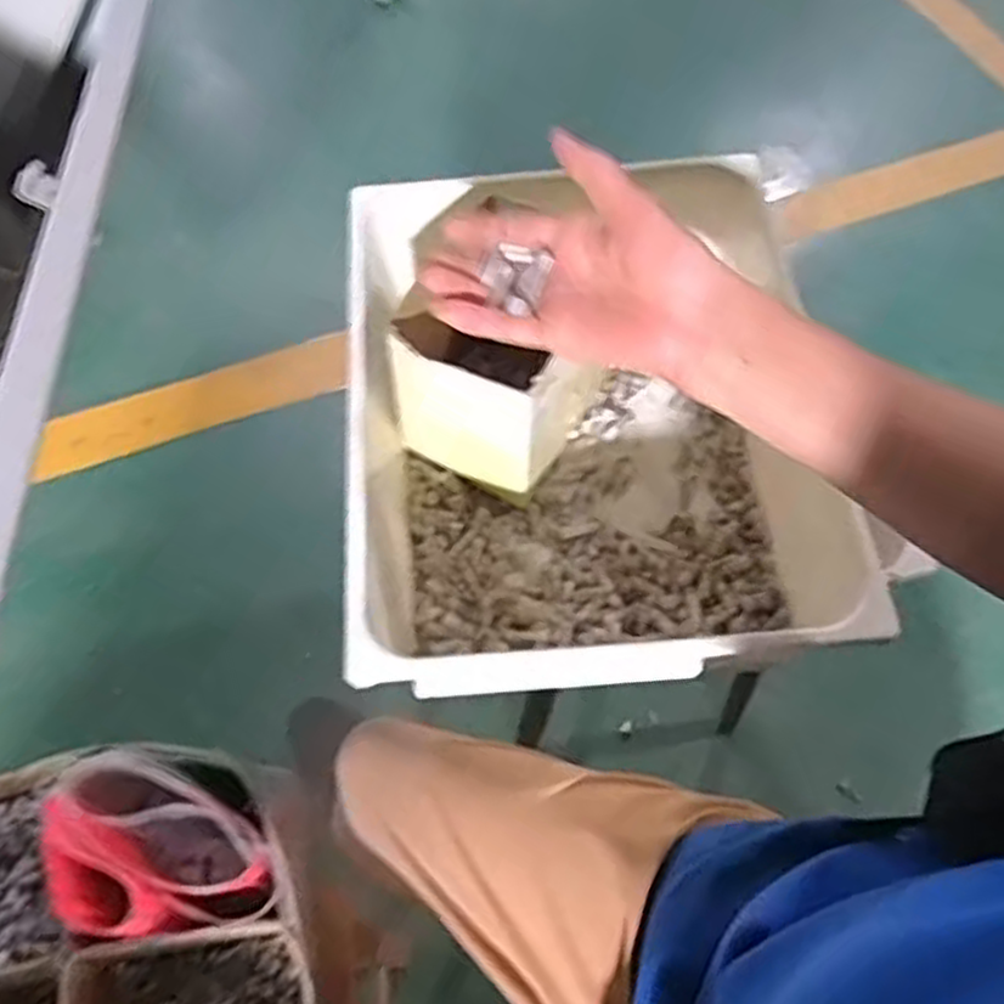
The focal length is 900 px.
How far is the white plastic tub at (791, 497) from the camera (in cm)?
58.1
